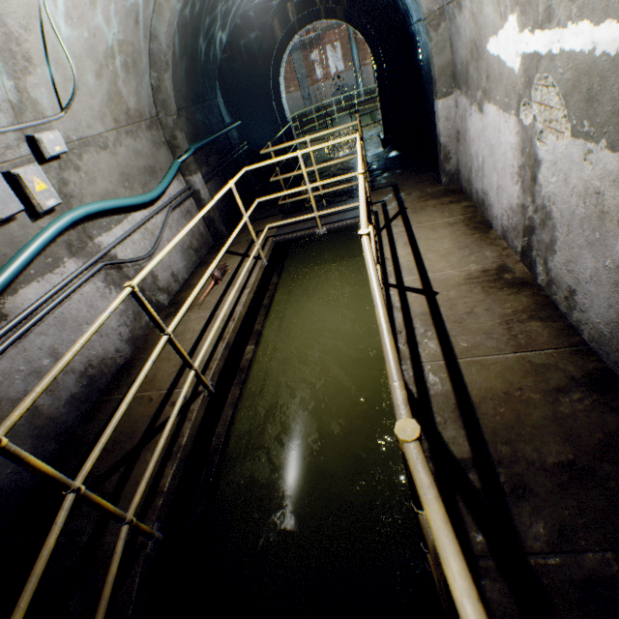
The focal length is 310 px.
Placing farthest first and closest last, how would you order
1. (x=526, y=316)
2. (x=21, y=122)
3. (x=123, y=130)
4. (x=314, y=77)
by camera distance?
(x=314, y=77)
(x=123, y=130)
(x=21, y=122)
(x=526, y=316)

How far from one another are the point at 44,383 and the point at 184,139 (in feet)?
16.6

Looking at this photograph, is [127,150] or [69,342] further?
[127,150]

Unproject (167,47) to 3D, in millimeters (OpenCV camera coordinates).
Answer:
(-2060, -3804, 4500)

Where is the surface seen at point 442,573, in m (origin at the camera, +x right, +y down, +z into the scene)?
(0.42, 0.84, 0.99)

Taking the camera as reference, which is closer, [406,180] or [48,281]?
[48,281]

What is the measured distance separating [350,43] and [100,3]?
75.0 ft

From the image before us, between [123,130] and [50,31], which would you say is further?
[123,130]

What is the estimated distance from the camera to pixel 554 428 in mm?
1884

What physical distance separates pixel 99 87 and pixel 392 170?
17.0ft

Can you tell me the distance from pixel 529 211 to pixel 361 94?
79.1 feet

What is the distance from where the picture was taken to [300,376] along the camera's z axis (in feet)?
13.6

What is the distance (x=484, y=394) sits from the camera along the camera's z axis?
2.18m

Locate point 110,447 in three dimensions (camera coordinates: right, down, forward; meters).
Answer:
(-1.80, 1.25, 2.80)

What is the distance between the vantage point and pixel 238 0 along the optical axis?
6.33m

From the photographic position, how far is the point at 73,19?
10.3 feet

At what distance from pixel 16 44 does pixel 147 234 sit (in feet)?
7.23

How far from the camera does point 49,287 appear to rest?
10.2ft

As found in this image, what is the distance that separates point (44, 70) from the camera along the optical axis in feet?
9.93

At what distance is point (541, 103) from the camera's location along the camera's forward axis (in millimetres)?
2291

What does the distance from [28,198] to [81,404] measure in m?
2.08

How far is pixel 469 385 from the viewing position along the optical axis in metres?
2.27

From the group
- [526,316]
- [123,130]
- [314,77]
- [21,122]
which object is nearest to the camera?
[526,316]
